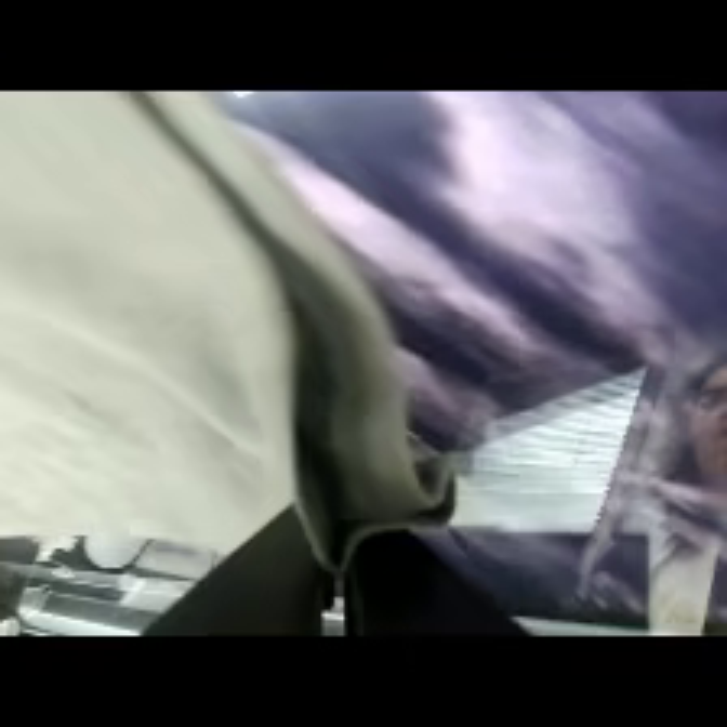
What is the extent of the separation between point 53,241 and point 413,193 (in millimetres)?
81

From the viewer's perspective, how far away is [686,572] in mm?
159

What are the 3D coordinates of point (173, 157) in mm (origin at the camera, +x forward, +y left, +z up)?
(130, 25, 43)

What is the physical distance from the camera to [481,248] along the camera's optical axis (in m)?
0.121

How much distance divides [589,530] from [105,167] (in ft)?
0.406

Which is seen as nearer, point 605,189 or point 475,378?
point 605,189

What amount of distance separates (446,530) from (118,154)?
0.115 metres

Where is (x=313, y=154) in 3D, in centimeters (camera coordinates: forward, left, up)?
(12.1, 0.1, 4.0)

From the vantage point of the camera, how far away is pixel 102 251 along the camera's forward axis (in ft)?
0.507

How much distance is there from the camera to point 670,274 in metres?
0.109

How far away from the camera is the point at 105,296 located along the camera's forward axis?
16.6 cm

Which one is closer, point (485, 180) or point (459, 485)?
point (485, 180)

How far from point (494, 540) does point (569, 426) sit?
48 millimetres

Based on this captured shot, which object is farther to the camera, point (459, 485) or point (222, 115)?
point (459, 485)

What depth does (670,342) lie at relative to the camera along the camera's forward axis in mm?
118

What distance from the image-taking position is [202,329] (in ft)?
0.532

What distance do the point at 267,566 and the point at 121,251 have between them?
73mm

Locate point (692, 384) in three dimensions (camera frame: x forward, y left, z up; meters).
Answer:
(0.122, -0.062, 0.003)

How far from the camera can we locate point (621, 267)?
4.41 inches

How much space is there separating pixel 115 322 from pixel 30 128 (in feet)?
0.159

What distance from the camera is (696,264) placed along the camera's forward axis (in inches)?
4.20
